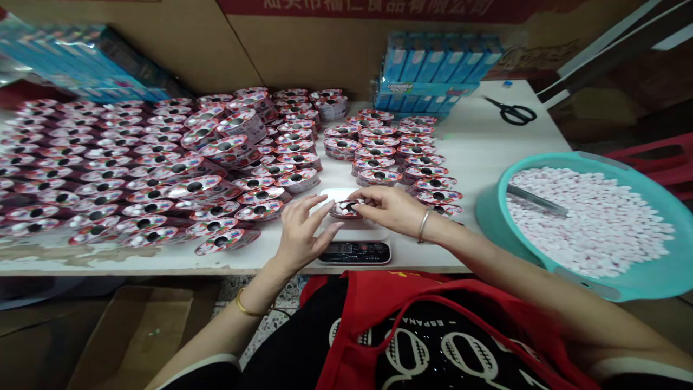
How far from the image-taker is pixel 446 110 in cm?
45.1

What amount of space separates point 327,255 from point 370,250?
0.282 ft

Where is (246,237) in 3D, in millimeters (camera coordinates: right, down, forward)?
(-188, 108, 324)

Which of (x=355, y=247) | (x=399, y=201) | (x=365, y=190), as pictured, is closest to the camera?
(x=399, y=201)

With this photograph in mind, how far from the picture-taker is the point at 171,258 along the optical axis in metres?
0.354

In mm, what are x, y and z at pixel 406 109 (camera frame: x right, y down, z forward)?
(165, -301, 452)

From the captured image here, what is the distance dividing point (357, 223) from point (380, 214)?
13.7 cm

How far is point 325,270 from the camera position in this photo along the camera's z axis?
0.341m

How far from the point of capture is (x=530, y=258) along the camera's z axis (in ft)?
0.868

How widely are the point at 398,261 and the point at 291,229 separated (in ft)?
0.807

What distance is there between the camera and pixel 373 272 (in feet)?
0.843

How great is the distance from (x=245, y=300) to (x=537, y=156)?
0.587 metres

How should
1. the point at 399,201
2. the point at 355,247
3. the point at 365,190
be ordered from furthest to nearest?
1. the point at 355,247
2. the point at 365,190
3. the point at 399,201

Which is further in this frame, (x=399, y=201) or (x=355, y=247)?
(x=355, y=247)

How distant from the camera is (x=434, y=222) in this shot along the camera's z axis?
18.2 cm

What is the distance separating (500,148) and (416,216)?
19.30 inches

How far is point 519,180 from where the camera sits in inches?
14.06

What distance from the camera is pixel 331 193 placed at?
37.2cm

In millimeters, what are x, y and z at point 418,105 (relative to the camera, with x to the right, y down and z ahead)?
(192, -309, 438)

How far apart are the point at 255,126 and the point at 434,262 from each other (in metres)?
0.525

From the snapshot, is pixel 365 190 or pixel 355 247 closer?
pixel 365 190

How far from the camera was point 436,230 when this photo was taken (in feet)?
0.585
